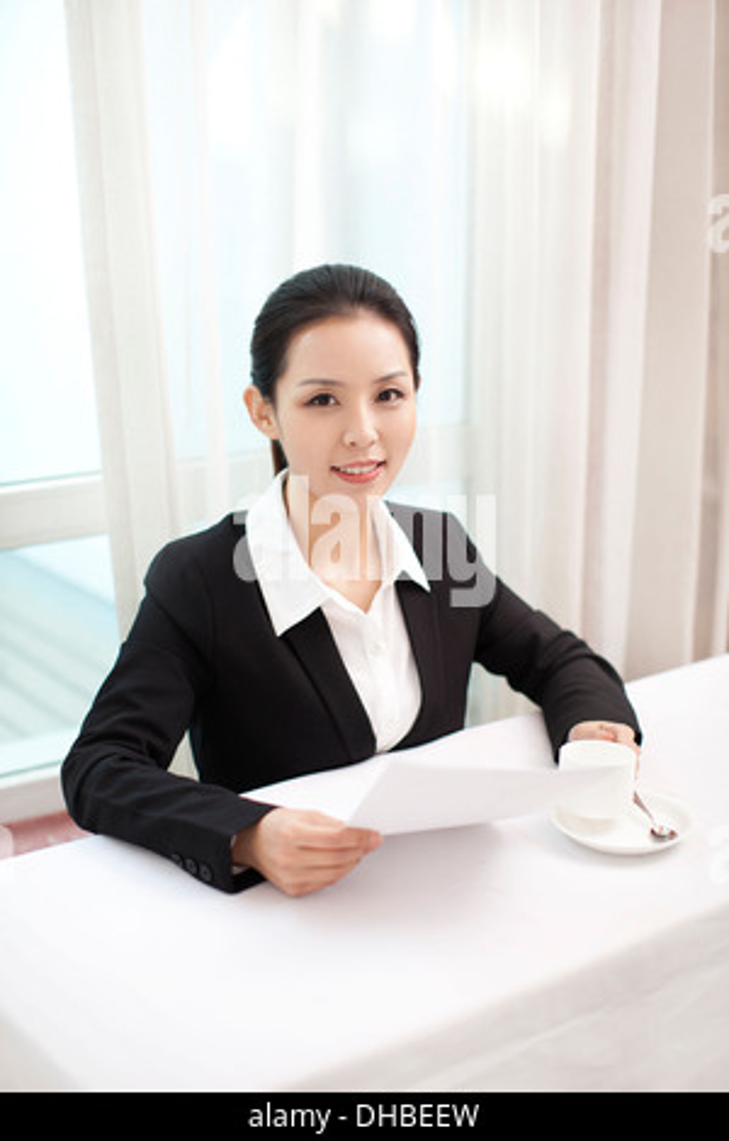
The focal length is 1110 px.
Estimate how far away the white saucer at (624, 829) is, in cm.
110.2
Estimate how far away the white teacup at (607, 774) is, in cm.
110.0
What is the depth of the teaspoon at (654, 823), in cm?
108.6
